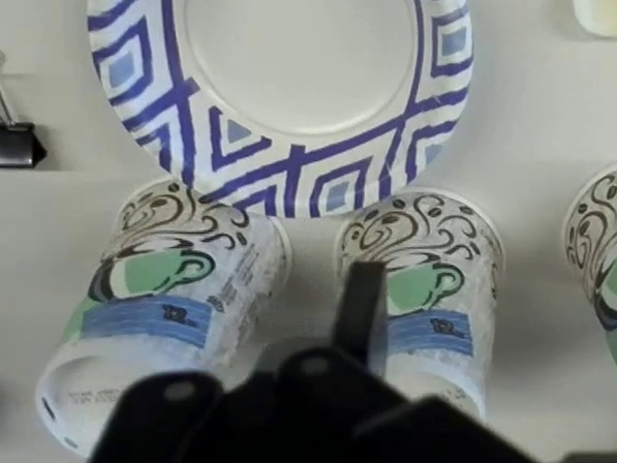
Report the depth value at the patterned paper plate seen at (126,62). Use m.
0.322 m
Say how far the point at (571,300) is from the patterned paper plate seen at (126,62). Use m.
0.246 m
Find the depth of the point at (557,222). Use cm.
36.6 cm
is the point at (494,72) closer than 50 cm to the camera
Yes
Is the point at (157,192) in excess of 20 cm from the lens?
Yes
